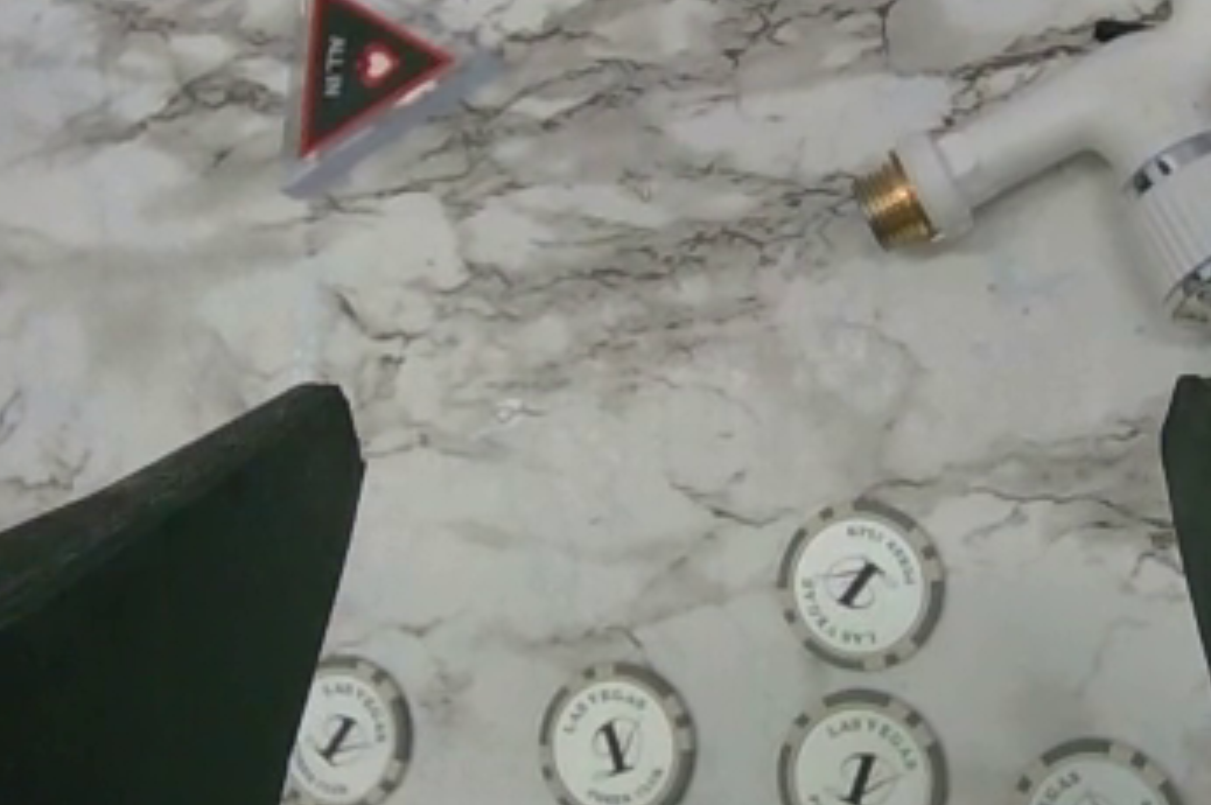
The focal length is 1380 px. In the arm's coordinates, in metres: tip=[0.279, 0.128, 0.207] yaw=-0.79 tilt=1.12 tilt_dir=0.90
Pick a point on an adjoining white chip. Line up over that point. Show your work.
Adjoining white chip: pixel (862, 575)
Spot straight below the gripper: (985, 496)
Offset right in the image ≈ -0.030 m
Offset up in the image ≈ -0.018 m
Image right, in the arm's axes = (cos(yaw), sin(yaw)) = (cos(-0.79), sin(-0.79)) = (0.704, -0.710)
Image up, in the arm's axes = (-sin(yaw), cos(yaw)) = (0.710, 0.704)
Move = offset right * image right + offset up * image up = -0.030 * (0.704, -0.710) + (-0.018) * (0.710, 0.704) = (-0.034, 0.009) m
Goal = tip + move = (0.279, 0.128) + (-0.034, 0.009) = (0.245, 0.137) m
Distance to move = sqrt((-0.034)^2 + 0.009^2) = 0.035 m
Already lined up (within 0.02 m)? 0.035 >= 0.02, so no
